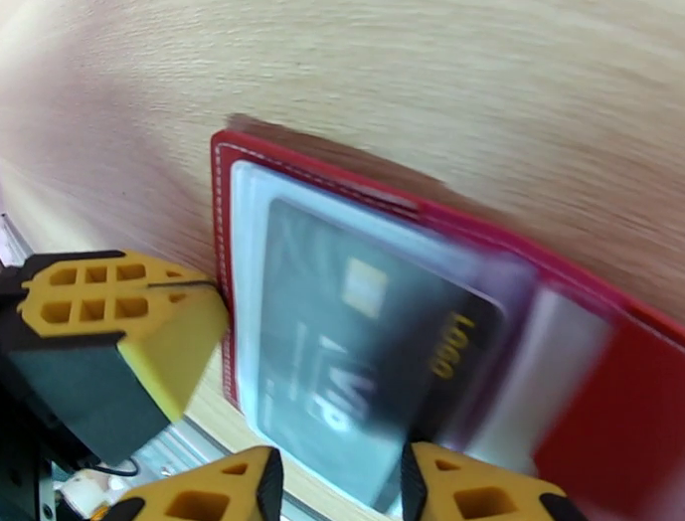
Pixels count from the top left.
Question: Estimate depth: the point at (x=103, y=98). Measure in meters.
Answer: 0.139 meters.

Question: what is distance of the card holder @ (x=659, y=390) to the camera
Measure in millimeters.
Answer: 59 millimeters.

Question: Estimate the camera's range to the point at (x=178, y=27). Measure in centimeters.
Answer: 10.1 centimeters.

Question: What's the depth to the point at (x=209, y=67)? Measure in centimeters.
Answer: 10.0 centimeters.

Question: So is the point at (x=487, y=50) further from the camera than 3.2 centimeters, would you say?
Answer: Yes.

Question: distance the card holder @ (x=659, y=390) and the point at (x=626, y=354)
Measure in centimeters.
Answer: 1.2 centimeters.

